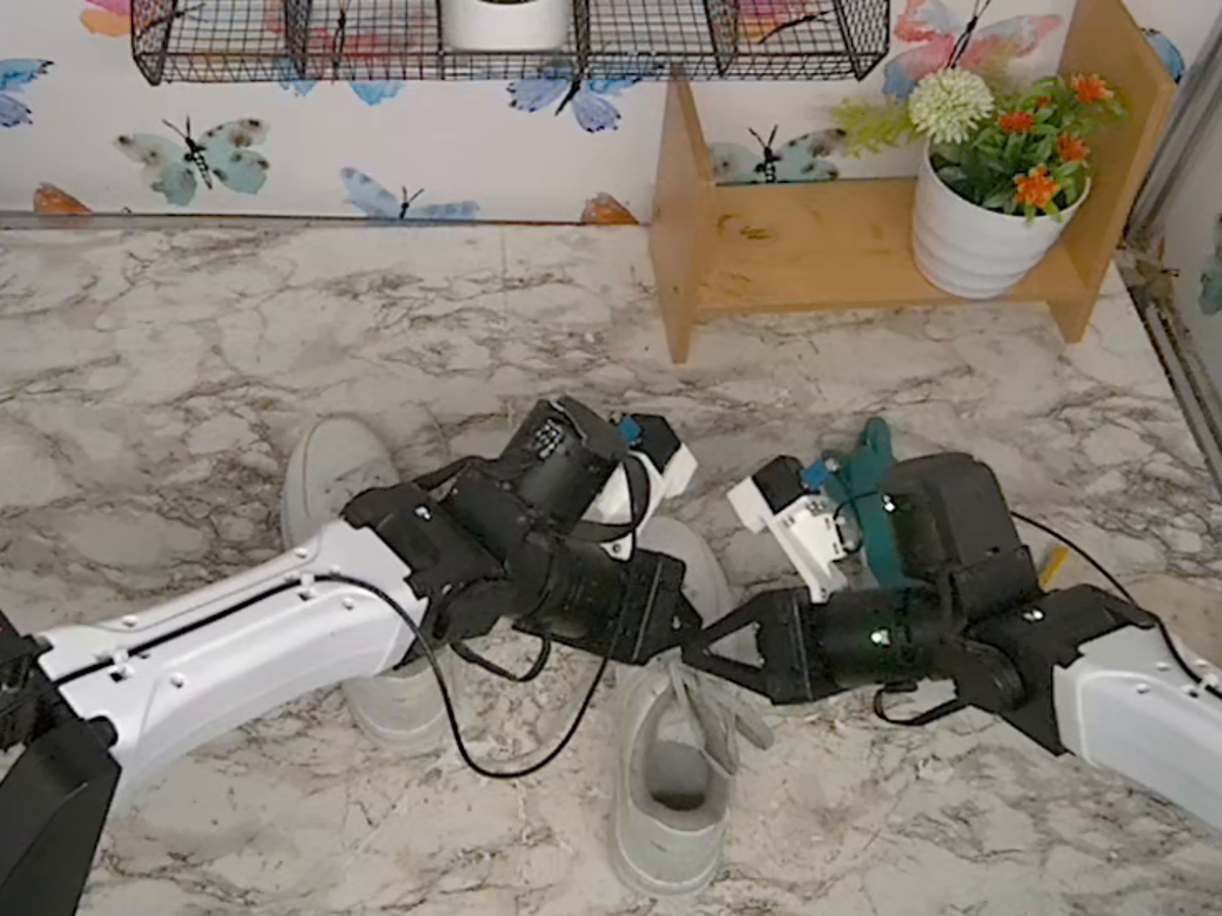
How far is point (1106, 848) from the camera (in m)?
0.86
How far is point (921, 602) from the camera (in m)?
0.72
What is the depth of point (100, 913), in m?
0.83
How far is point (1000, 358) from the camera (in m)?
1.13
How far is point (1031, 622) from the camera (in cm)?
64.5
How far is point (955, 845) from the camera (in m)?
0.86
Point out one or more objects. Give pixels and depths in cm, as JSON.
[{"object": "white pot orange flowers", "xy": [996, 178], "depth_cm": 102.3}, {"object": "wooden shelf stand", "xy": [775, 248], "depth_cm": 111.5}]
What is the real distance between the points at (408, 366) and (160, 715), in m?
0.66
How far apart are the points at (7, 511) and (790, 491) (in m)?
0.63
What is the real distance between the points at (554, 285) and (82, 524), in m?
0.47
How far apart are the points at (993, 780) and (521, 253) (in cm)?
60.8
